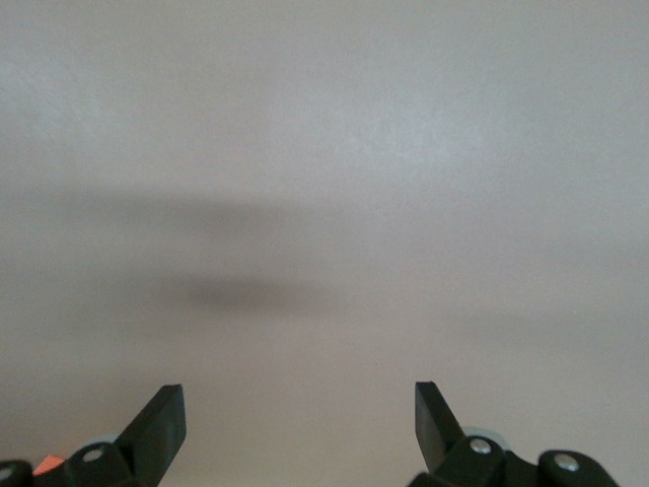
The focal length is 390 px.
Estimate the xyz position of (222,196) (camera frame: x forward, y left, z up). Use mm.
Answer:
(379, 101, 47)

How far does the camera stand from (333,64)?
35.5cm

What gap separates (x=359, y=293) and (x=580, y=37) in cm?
31.3

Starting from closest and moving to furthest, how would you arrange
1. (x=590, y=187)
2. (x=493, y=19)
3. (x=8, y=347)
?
(x=493, y=19)
(x=590, y=187)
(x=8, y=347)

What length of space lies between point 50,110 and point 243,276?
23.6 cm

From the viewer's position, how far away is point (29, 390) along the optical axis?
1.375 ft

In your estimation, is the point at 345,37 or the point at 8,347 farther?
the point at 8,347

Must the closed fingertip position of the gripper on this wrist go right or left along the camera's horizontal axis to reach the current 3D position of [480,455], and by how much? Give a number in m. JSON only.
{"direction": "right", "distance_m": 0.051}

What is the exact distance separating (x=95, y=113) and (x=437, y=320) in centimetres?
38.9

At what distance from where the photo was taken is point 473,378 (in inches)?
16.69

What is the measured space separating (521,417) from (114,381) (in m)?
0.449

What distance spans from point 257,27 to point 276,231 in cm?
18.5

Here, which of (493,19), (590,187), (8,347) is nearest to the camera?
(493,19)

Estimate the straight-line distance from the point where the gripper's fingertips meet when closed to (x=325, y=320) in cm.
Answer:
24.4

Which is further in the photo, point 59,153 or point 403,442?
point 403,442

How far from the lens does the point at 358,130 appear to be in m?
0.368

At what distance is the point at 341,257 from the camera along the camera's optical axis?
39.3 centimetres

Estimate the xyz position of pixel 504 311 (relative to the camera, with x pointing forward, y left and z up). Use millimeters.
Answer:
(408, -185, -70)

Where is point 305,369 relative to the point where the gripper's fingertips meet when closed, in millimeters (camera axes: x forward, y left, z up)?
(255, 12, -73)

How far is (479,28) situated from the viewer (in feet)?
1.149

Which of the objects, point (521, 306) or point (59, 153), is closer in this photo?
point (59, 153)

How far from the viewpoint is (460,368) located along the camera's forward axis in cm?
42.1

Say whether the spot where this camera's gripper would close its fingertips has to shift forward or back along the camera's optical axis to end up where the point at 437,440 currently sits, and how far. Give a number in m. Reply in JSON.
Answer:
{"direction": "back", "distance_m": 0.045}

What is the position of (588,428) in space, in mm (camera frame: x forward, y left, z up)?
(439, -296, -208)

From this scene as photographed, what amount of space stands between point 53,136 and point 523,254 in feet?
1.542

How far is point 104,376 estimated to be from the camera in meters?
0.416

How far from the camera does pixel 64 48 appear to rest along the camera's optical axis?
349mm
